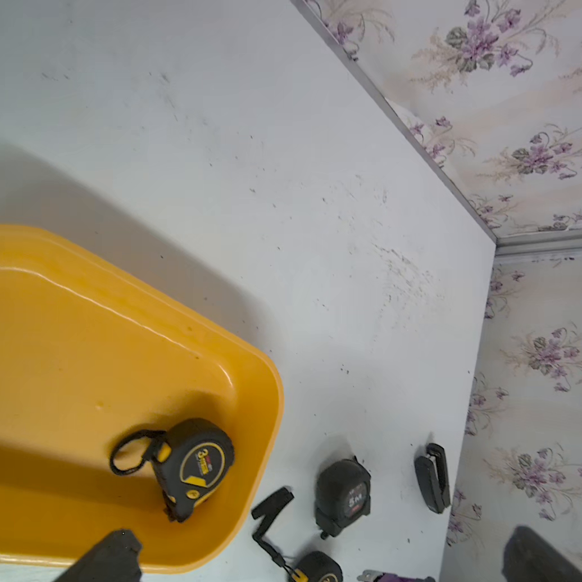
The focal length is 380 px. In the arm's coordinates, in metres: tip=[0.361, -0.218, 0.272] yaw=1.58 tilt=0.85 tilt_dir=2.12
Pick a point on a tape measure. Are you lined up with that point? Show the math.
Tape measure: pixel (188, 453)
Going straight down, the gripper lands at: (77, 389)
Gap right in the picture ≈ 0.067 m
Gap up in the picture ≈ -0.054 m
Picture right, in the arm's axes = (cos(yaw), sin(yaw)) = (cos(1.58), sin(1.58)) = (-0.009, 1.000)
Picture up, in the arm's axes = (-sin(yaw), cos(yaw)) = (-1.000, -0.009)
Move = gap right × picture right + gap up × picture up = 0.067 × (-0.009, 1.000) + (-0.054) × (-1.000, -0.009) = (0.053, 0.067) m
New position = tip + move = (0.361, -0.218) + (0.053, 0.067) = (0.414, -0.151) m
Length of the move = √(0.053² + 0.067²) = 0.085 m
Lined up (within 0.02 m)? 0.085 ≥ 0.02, so no
